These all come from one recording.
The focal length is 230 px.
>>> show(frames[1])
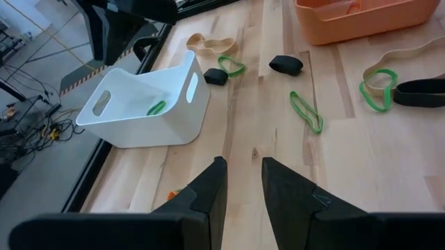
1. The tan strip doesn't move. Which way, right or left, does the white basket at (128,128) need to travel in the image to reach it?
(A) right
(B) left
(A)
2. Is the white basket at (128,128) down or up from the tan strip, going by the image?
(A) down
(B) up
(A)
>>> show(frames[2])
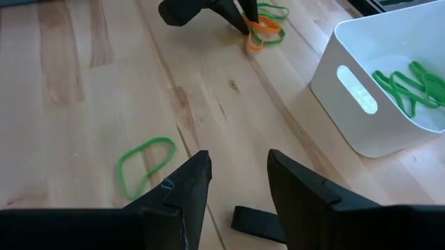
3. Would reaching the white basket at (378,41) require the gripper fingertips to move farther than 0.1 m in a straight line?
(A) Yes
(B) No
(A)
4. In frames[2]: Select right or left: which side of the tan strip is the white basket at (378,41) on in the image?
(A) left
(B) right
(B)
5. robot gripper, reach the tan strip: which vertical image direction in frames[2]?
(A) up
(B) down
(A)
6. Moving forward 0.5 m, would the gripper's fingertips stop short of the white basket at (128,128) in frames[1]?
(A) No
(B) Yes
(A)
